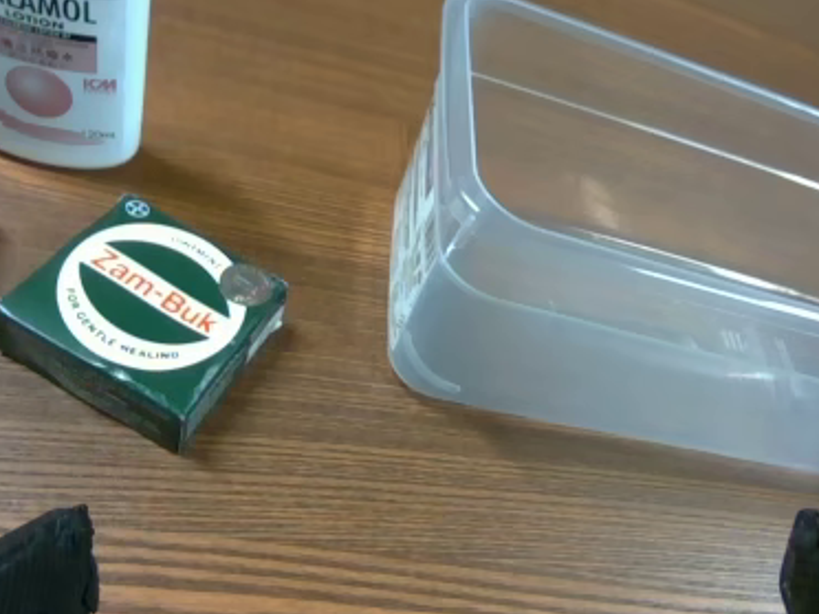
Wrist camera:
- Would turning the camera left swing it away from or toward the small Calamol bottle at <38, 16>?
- toward
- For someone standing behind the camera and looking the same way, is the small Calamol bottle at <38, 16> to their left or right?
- left
